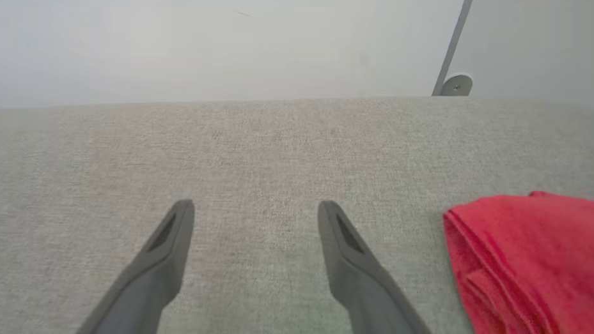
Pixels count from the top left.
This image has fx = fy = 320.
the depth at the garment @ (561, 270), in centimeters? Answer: 13.8 centimeters
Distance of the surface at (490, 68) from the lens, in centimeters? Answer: 47.5 centimeters
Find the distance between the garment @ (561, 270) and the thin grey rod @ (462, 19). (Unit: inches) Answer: 14.9 inches
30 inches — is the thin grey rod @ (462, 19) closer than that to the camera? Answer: Yes
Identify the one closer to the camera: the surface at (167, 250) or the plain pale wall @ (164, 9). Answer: The surface at (167, 250)
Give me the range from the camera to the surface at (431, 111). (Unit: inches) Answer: 10.8 inches
